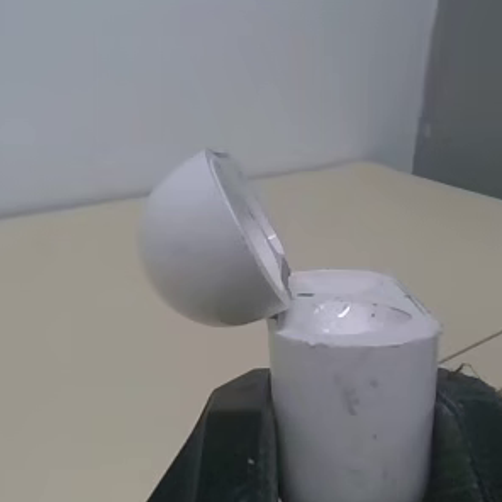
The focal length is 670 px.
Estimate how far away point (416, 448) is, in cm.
7.7
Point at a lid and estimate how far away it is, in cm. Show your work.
Location: (214, 262)
Opposite edges: (171, 173), (246, 323)
Size in the image = √((246 - 171)² + (323 - 173)²) = 168 px
True size ≈ 1.9 cm
Depth = focal length × true size / size in the image = 670 × 1.9 / 168 = 7.6 cm
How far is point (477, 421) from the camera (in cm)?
7.5
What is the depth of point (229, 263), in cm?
7.4
